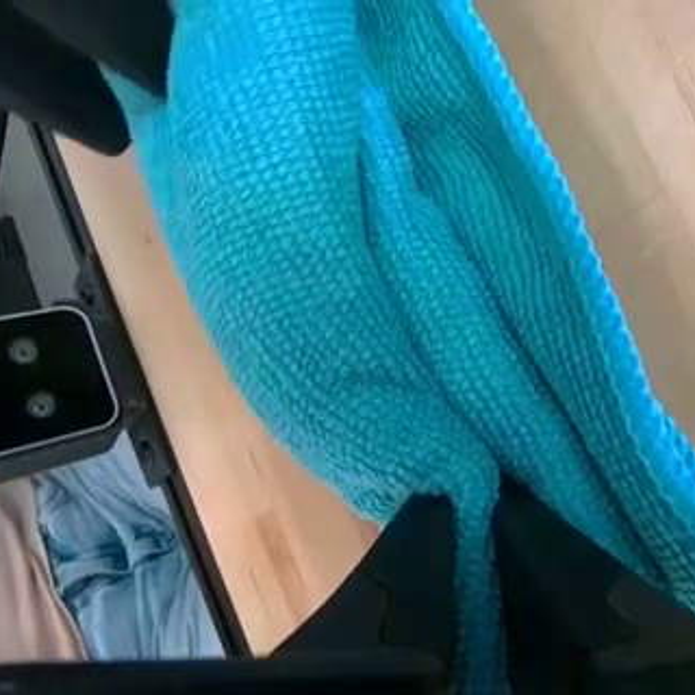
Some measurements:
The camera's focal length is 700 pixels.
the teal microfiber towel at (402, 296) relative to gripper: 1.1 centimetres left, 3.3 centimetres up and 0.6 centimetres forward
